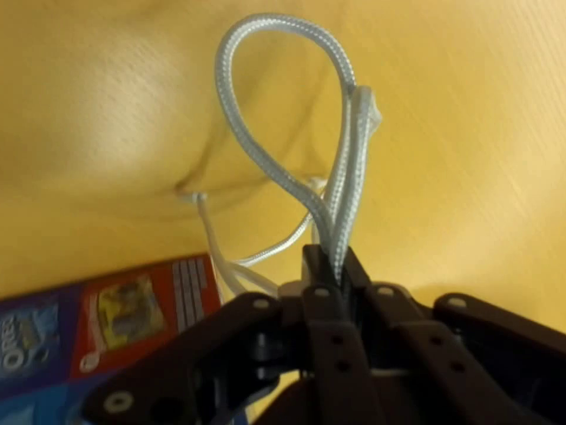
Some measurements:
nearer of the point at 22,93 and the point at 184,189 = the point at 22,93
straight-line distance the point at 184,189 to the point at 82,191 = 8 cm
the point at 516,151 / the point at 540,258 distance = 17 cm
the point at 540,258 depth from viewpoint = 53 cm
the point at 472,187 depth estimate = 44 cm
